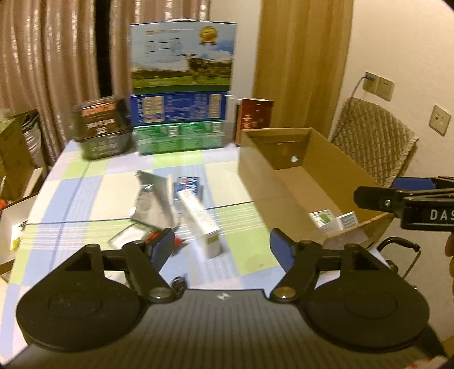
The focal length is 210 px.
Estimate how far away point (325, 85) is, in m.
0.85
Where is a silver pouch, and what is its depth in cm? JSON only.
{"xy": [151, 195], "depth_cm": 38.2}
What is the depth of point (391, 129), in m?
0.59
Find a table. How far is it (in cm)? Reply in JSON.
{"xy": [84, 181], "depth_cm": 47.5}
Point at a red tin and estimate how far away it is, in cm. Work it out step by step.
Pixel: (253, 116)
Opposite edges: (234, 121), (269, 124)
Span in pixels = sqrt((269 - 234)^2 + (124 - 121)^2) = 35 px
Physical span: about 10.5 cm
Distance from the camera = focal length * physical span / span in pixels = 210 * 10.5 / 35 = 63.0 cm
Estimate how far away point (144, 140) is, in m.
0.56
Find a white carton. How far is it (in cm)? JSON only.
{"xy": [202, 218], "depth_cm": 33.4}
